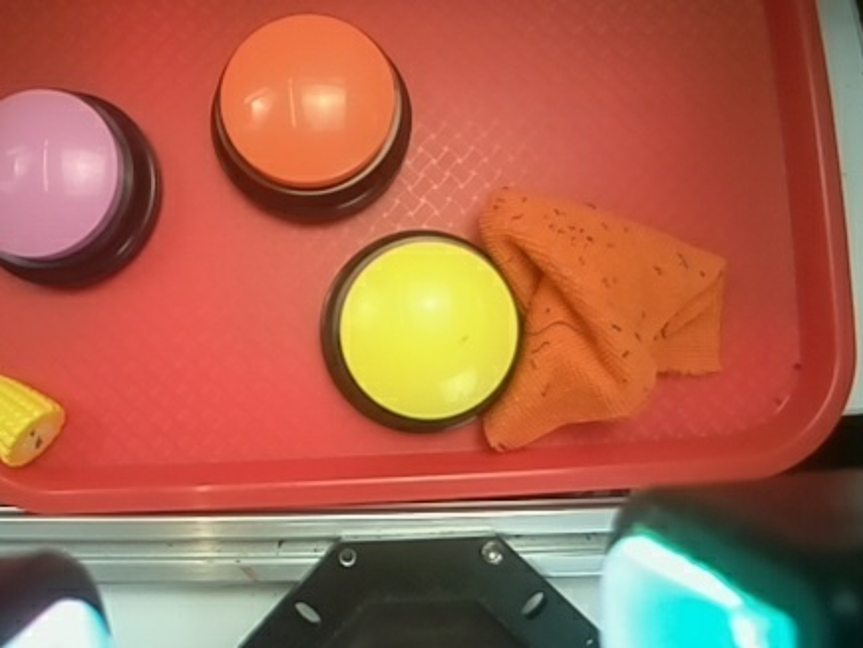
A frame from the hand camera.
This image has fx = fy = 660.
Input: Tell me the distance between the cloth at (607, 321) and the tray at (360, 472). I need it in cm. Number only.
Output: 12.2
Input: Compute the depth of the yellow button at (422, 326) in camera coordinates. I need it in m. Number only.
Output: 0.265
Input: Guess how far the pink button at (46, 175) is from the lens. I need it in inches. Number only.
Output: 10.3
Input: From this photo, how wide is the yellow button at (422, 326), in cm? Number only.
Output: 8.2
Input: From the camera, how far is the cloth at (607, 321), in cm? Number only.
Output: 27.3
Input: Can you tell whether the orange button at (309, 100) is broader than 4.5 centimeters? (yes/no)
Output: yes
